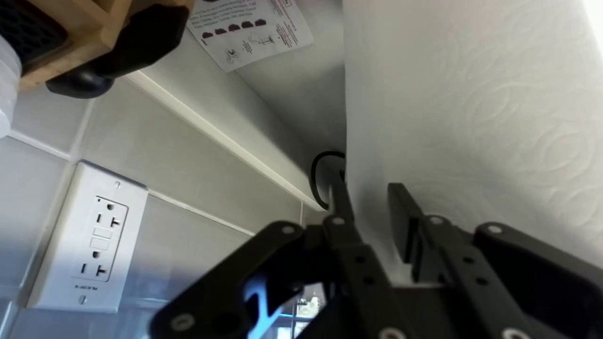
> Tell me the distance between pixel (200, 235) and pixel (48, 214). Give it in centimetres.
About 15.9 cm apart.
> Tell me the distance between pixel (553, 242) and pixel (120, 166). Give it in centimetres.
About 32.8 cm apart.
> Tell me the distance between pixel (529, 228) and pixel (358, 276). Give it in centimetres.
About 10.3 cm apart.
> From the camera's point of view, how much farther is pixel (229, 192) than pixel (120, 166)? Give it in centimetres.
13.0 cm.
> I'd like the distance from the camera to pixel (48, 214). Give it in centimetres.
It's 26.3 cm away.
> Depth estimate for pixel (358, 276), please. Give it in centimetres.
About 9.0 cm from the camera.
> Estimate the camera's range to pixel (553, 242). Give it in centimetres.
That's 14.4 cm.
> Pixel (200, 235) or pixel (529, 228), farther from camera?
Farther: pixel (200, 235)
